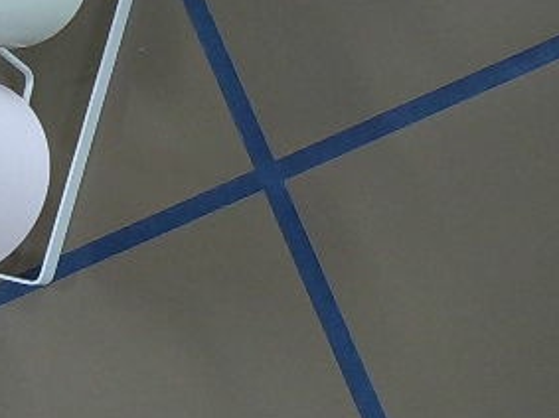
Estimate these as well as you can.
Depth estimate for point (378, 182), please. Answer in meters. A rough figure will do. Approximately 0.41 metres
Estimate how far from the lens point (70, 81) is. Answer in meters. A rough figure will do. Approximately 0.43 metres
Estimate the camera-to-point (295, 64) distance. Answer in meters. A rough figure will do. Approximately 0.42 metres
